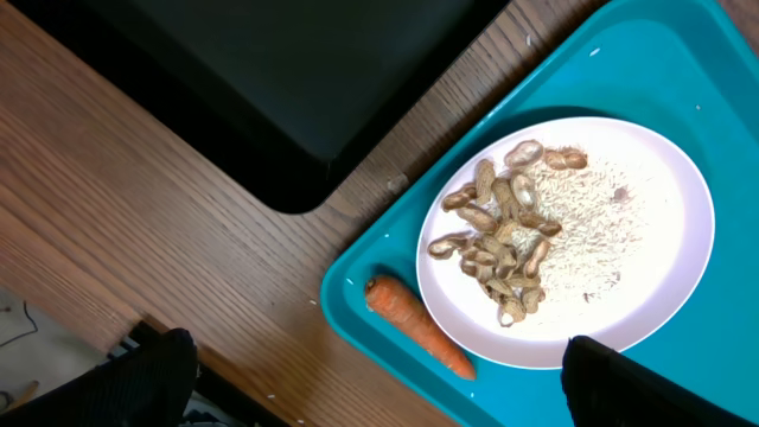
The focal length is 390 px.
In this gripper-camera view, which is farther from the fingertips: the small orange carrot at (394,303) or the white bowl at (520,345)?
Answer:
The white bowl.
Toward which side of the frame must the plate at (612,307) be moved to get to the small orange carrot at (394,303)? Say left or right.
Answer:
Left.
Which way must the small orange carrot at (394,303) move to reach the teal serving tray at (655,67), left or right?
Answer:
Right.
gripper needs to back off from the teal serving tray at (655,67) — up or down in the frame?
Answer:
Down.
Hey, in this wrist-cam shot, is the plate at (612,307) down or up from the teal serving tray at (655,67)?
Answer:
Down.
